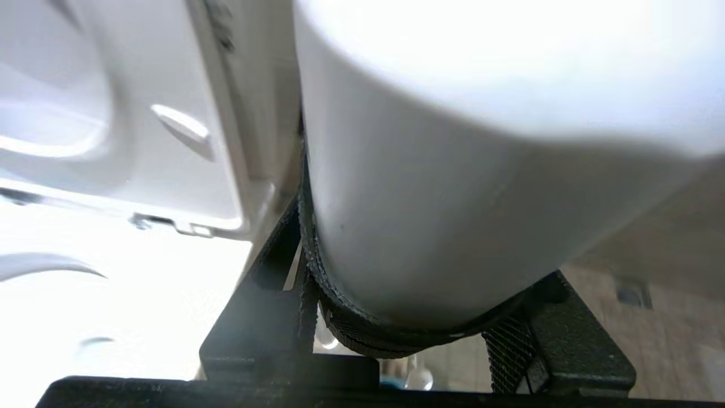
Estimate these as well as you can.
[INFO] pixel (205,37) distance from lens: 28 cm
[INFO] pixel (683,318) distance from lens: 98 cm
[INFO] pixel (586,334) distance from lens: 7 cm
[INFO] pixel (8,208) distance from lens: 42 cm
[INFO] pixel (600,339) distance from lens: 7 cm
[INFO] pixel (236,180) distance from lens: 38 cm
